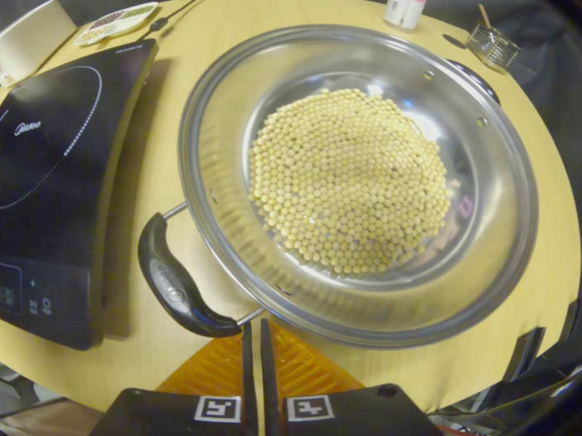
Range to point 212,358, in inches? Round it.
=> 4 in
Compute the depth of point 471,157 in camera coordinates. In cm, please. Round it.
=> 21 cm
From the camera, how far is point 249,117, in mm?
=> 216 mm
